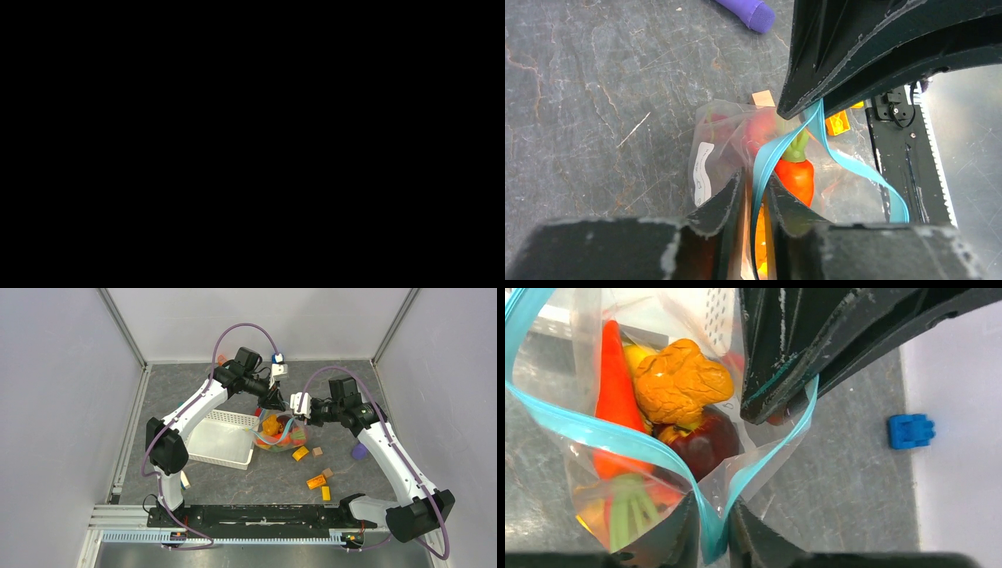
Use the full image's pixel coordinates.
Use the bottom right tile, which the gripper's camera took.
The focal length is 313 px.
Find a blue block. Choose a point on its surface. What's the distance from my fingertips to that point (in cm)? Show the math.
Where the fingertips would meet: at (713, 496), depth ≈ 15.0 cm
Blue block: at (910, 430), depth ≈ 51.1 cm
Forward = object depth - fingertip depth = 51.1 - 15.0 = 36.1 cm
Right of the fingertips ≈ 32.1 cm
Down from the fingertips ≈ -6.8 cm
Straight-line distance = sqrt(forward^2 + right^2 + down^2) = sqrt(36.1^2 + 32.1^2 + (-6.8)^2) = 48.8 cm
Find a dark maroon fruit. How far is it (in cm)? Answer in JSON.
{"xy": [708, 442], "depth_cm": 23.2}
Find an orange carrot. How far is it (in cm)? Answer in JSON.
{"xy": [614, 409], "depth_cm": 22.9}
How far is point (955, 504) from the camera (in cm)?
51.7
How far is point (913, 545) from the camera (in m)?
0.548
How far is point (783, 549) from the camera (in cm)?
8.1
